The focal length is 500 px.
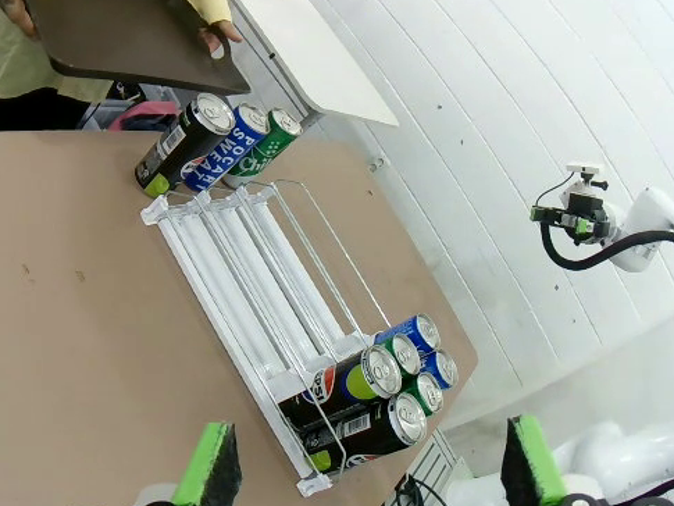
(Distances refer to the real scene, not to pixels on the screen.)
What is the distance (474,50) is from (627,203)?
2.735 ft

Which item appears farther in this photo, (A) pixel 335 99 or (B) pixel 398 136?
(B) pixel 398 136

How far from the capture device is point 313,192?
0.900 m

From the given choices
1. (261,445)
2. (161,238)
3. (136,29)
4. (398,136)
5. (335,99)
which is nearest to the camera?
(261,445)

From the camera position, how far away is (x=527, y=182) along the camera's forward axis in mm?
1847

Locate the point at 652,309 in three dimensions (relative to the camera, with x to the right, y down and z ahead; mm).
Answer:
(1207, 199, 1654)

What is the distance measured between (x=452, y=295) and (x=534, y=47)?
1068 millimetres

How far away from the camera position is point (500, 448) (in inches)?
80.62

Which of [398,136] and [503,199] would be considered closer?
[503,199]

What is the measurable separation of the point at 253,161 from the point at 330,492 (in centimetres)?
44.6

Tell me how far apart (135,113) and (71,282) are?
59.63 inches

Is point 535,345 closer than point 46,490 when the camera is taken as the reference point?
No

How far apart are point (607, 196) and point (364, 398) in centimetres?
160.7

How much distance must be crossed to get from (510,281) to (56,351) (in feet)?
5.970

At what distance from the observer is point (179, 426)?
1.487ft

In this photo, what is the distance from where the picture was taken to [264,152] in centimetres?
67.3

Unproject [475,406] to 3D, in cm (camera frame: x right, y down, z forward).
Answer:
(61.7, 66.4, 208.5)

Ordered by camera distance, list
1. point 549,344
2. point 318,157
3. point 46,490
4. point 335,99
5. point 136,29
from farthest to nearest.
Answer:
1. point 549,344
2. point 335,99
3. point 318,157
4. point 136,29
5. point 46,490

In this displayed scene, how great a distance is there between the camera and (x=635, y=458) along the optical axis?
0.717 metres

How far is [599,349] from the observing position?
1777mm

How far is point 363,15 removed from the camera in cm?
205.5

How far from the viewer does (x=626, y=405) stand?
5.683ft

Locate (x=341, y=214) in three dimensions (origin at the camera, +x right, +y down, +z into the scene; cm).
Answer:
(0.8, -7.1, 93.6)
